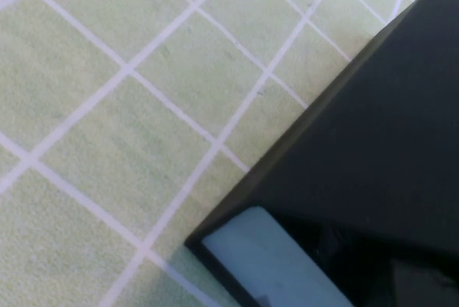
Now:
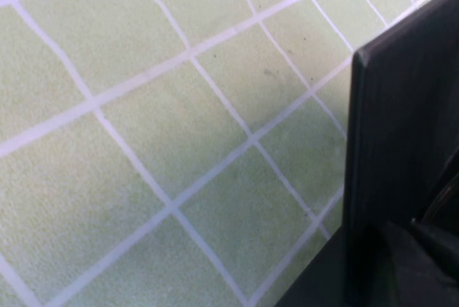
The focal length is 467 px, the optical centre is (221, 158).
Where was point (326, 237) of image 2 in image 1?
[232, 158]
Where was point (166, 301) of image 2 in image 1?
[37, 263]
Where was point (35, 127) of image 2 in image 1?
out of view
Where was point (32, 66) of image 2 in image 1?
out of view
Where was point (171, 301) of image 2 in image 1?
[44, 261]
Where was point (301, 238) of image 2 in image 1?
[201, 164]
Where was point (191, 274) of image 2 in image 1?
[66, 228]
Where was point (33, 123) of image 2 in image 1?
out of view
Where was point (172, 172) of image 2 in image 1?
[26, 122]
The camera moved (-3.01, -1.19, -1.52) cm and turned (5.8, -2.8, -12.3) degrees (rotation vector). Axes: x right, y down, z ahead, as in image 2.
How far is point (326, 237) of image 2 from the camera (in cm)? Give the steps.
Same point in image 1: (232, 158)
Lens distortion: small
Without the rotation = (232, 158) rotated by (-5.8, 2.8, 12.3) degrees = (250, 210)
Disparity in x = 250 − 326 = -76 px
Pixels from centre = 250 − 221 = 29 px
Depth = (focal length × move right − pixels from centre × move ahead) ÷ disparity = (467 × (-3.01) − 29 × (-1.52)) ÷ (-76) = (-1405.67 − (-44.08)) ÷ (-76) = -1361.59 ÷ (-76) = 17.9 cm
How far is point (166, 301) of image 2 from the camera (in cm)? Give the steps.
Same point in image 1: (37, 263)
Lens distortion: small
Without the rotation = (37, 263) rotated by (-5.8, 2.8, 12.3) degrees = (36, 271)
Disparity in x = 36 − 166 = -130 px
Pixels from centre = 36 − 221 = -185 px
Depth = (focal length × move right − pixels from centre × move ahead) ÷ disparity = (467 × (-3.01) − (-185) × (-1.52)) ÷ (-130) = (-1405.67 − 281.2) ÷ (-130) = -1686.87 ÷ (-130) = 13.0 cm
